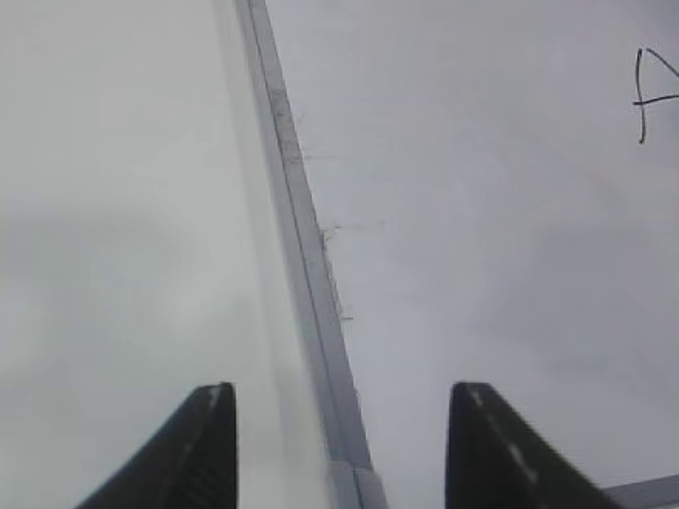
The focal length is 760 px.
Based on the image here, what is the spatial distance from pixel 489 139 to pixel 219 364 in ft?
0.633

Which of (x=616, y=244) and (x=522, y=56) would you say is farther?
(x=522, y=56)

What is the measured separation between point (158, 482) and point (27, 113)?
39.6 centimetres

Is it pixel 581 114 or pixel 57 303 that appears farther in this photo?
pixel 581 114

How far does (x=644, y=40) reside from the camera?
468 millimetres

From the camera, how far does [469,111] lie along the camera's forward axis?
1.415 ft

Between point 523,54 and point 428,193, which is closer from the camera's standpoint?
point 428,193

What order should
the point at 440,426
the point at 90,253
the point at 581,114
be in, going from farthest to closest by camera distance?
the point at 581,114 → the point at 90,253 → the point at 440,426

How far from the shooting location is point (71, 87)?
1.465ft

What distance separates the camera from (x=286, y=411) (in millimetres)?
333

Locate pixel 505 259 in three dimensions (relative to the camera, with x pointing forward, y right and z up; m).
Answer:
(0.374, 0.081, -0.003)

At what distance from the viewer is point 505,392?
334 mm

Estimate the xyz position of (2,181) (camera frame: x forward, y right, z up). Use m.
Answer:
(0.404, -0.180, 0.039)

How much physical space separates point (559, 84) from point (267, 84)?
171 mm

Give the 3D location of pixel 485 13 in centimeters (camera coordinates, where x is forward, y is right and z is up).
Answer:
(48.1, 9.2, 15.3)

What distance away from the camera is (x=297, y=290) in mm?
364

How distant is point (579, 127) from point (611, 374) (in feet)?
0.496

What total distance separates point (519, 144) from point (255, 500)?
0.767 ft

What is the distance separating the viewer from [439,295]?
362 millimetres

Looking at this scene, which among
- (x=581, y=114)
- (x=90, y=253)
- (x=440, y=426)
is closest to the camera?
(x=440, y=426)

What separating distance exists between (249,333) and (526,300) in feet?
0.433

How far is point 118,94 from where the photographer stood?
44.4 centimetres

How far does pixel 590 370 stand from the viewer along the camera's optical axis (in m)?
0.341
